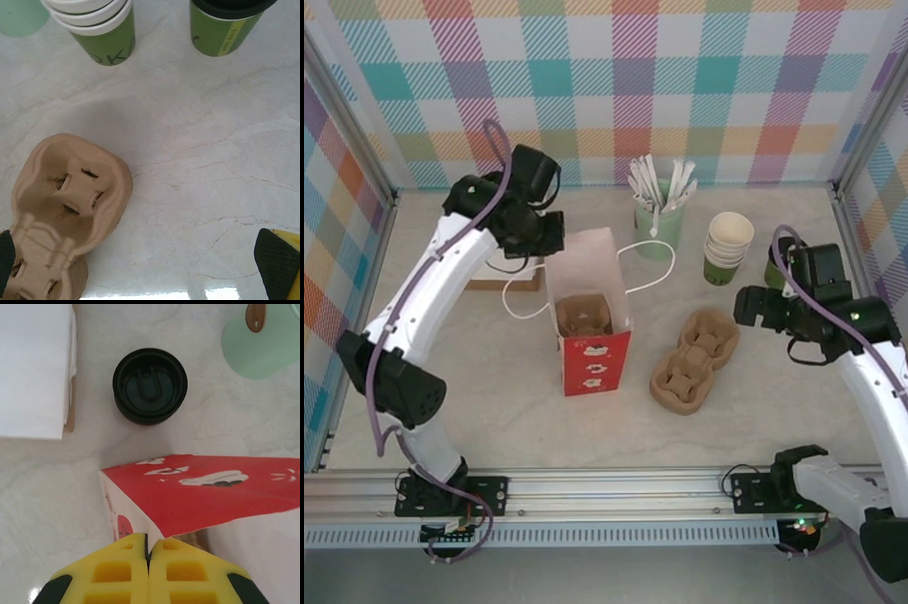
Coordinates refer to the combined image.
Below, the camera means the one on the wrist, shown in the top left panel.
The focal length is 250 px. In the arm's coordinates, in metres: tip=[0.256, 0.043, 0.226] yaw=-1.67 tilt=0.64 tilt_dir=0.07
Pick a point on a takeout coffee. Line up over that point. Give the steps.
Takeout coffee: at (227, 23)
Spot straight below the gripper: (155, 209)
Error right in the picture ≈ 0.075 m
Error up in the picture ≈ 0.175 m
Picture right, in the arm's axes = (cos(yaw), sin(yaw)) = (cos(-1.67), sin(-1.67)) = (-0.099, -0.995)
Picture up, in the arm's axes = (-sin(yaw), cos(yaw)) = (0.995, -0.099)
Move = error right * picture right + error up * picture up = 0.075 * (-0.099, -0.995) + 0.175 * (0.995, -0.099) = (0.167, -0.092) m
Goal = tip + move = (0.256, 0.043) + (0.167, -0.092) = (0.423, -0.049) m
Length of the move = sqrt(0.167^2 + (-0.092)^2) = 0.191 m
Lined up before moving (within 0.02 m)? 0.191 >= 0.02, so no
